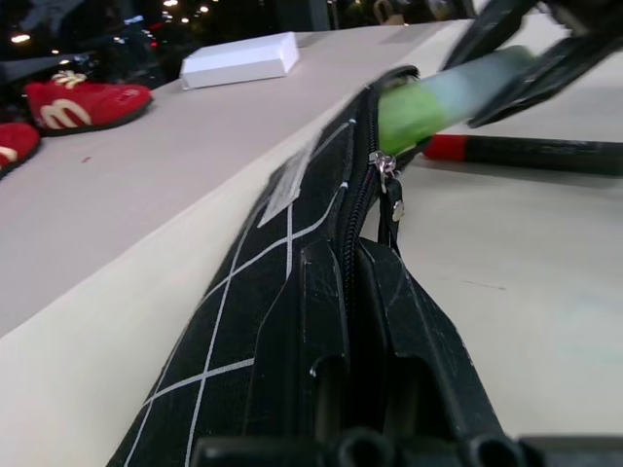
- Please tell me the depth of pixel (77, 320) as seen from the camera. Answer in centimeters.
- approximately 20.9 centimeters
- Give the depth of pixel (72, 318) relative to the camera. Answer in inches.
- approximately 8.3 inches
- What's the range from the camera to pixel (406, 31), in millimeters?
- approximately 629 millimeters
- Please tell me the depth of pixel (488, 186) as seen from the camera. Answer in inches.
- approximately 9.2 inches
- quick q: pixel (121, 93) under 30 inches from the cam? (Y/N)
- Y
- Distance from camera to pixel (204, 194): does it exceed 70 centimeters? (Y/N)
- N
